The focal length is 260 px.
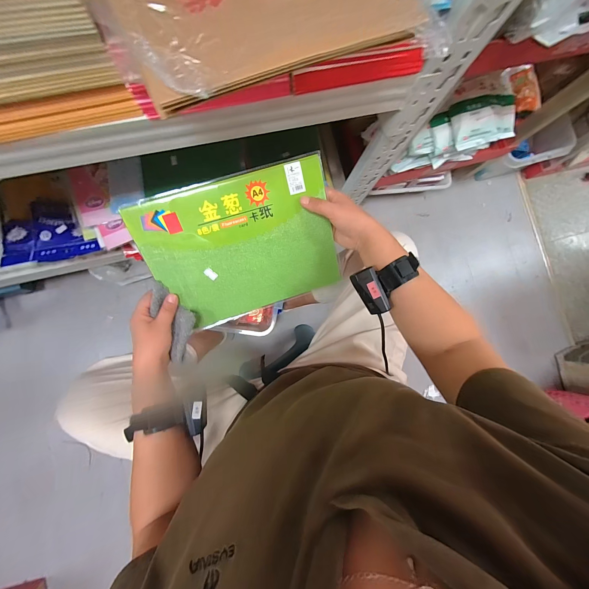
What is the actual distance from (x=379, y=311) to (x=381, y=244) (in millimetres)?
98

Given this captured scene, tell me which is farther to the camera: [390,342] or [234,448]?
[390,342]

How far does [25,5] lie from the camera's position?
0.881 ft

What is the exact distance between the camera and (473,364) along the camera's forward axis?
1.028 ft

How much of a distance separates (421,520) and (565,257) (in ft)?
4.56

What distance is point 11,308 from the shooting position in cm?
80.3

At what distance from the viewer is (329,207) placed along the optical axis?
1.270 feet

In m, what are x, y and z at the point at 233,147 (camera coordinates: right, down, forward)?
(-0.140, -0.338, 0.594)

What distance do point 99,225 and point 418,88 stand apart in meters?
0.66

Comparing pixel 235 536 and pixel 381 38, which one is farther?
pixel 381 38

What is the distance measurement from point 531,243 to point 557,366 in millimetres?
491

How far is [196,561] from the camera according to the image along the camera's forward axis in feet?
0.61

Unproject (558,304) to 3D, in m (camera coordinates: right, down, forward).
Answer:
(1.062, 0.039, 1.043)

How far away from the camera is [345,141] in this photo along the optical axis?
0.80 m

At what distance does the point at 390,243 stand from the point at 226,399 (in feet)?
1.33

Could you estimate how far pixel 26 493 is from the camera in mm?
959

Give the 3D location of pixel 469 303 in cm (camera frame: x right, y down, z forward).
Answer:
(68.0, 3.6, 101.0)

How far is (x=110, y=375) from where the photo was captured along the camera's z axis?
50.5cm

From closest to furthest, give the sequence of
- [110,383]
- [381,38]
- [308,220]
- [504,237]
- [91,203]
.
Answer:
1. [381,38]
2. [308,220]
3. [110,383]
4. [91,203]
5. [504,237]

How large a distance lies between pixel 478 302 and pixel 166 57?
1177mm

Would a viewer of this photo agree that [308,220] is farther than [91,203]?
No

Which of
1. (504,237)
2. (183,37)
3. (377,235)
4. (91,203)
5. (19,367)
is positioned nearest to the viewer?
(183,37)

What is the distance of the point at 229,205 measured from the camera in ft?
1.26
